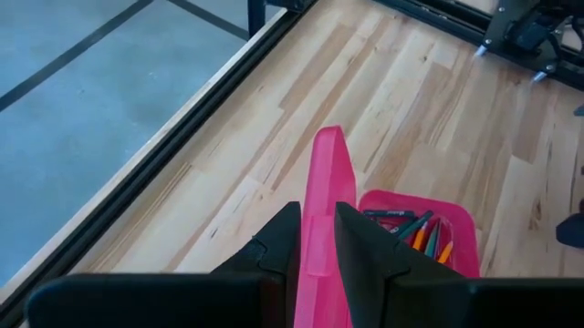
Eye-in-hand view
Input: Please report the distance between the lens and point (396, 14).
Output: Approximately 23.1 inches.
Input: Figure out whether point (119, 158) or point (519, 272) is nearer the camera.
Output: Point (519, 272).
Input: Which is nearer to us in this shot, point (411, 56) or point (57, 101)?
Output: Point (411, 56).
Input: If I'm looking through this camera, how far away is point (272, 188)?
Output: Approximately 15.7 inches.
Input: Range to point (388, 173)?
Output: Approximately 16.6 inches.
